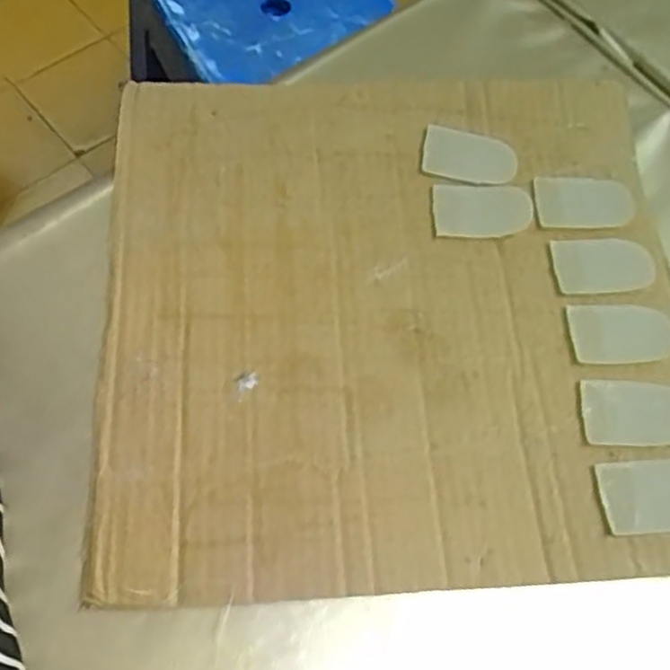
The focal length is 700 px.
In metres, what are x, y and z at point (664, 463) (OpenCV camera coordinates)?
(0.147, 0.057, 0.312)

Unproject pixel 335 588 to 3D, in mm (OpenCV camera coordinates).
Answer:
(0, 105, 289)

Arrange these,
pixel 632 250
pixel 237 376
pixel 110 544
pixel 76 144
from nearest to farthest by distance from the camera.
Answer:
pixel 110 544 < pixel 237 376 < pixel 632 250 < pixel 76 144

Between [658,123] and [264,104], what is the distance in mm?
225

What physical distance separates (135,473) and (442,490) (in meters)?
0.13

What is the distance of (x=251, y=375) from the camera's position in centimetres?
32.3

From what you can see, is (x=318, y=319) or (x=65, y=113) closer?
(x=318, y=319)

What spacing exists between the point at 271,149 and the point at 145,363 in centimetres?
13.2

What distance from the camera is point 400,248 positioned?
1.170 feet

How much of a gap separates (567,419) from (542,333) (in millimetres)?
44

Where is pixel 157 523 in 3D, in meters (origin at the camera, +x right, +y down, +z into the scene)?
(-0.074, 0.079, 0.294)

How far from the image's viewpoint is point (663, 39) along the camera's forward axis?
1.401 feet

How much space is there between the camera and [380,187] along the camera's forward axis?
1.212 ft

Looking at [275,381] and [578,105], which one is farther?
[578,105]

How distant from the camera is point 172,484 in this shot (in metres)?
0.30

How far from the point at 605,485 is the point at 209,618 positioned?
0.18m

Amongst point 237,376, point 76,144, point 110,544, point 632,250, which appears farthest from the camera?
point 76,144

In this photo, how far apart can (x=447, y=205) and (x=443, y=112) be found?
2.20 inches

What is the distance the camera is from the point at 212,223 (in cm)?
35.6

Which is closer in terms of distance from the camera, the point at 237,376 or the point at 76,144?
the point at 237,376

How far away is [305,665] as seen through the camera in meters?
0.28

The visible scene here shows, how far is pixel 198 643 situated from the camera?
282mm

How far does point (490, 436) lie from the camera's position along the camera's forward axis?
321 mm
